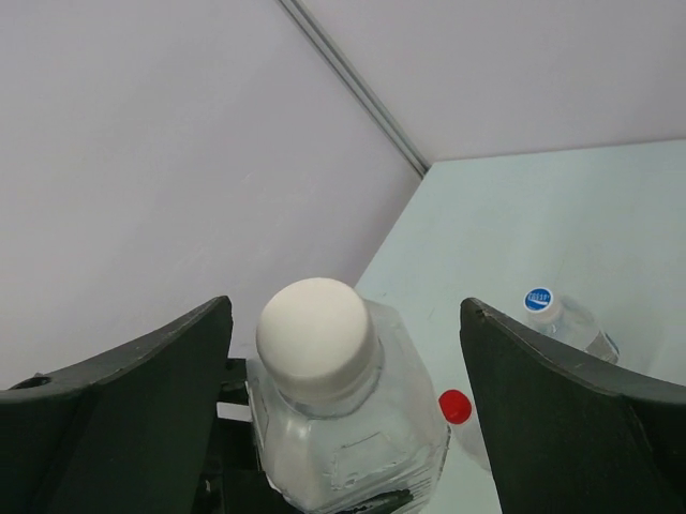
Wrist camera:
<question>Panning which way, left or right, would bring the bottle seen at (561,318) through the centre of the view before it exits?</question>
<answer>Right</answer>
<question>Suppose we store range-from-camera for the bottle seen at (561,318) and the white cap seen at (317,343). Which gets the maximum of the two ranges, the bottle seen at (561,318) or the white cap seen at (317,343)?</question>
<answer>The bottle</answer>
<question>Moving sideways, through which edge could the bottle seen at (561,318) leave the frame only after the longer trip: right or left?</question>
<answer>Left</answer>
<question>If the bottle seen at (561,318) and the white cap seen at (317,343) swapped places, would the bottle seen at (561,318) look smaller to the camera afterward?</question>
<answer>No</answer>
